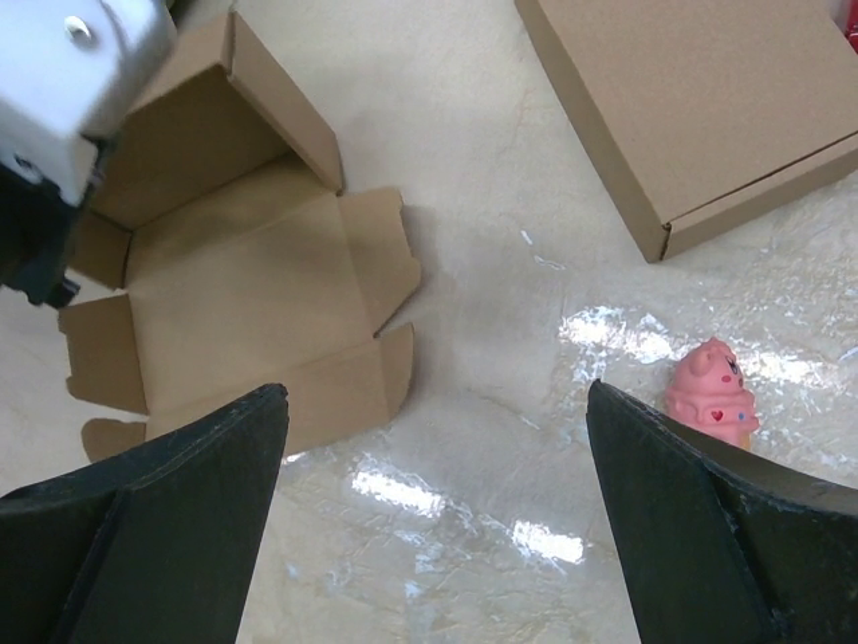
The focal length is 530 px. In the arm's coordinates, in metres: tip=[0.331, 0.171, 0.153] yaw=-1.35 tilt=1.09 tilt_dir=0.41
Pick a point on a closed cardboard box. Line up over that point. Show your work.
Closed cardboard box: at (697, 94)
Where the gripper would land: (526, 409)
Gap right in the image ≈ 0.087 m
Gap up in the image ≈ 0.126 m
Image right, in the arm's axes = (cos(yaw), sin(yaw)) = (cos(-1.35), sin(-1.35)) = (0.219, -0.976)
Image up, in the arm's axes = (-sin(yaw), cos(yaw)) = (0.976, 0.219)
Move = gap right * image right + gap up * image up = 0.087 * (0.219, -0.976) + 0.126 * (0.976, 0.219) = (0.142, -0.057) m
New position = tip + move = (0.331, 0.171) + (0.142, -0.057) = (0.473, 0.114) m
Length of the move = sqrt(0.142^2 + (-0.057)^2) = 0.153 m
Lined up already (within 0.02 m)? 0.153 >= 0.02, so no
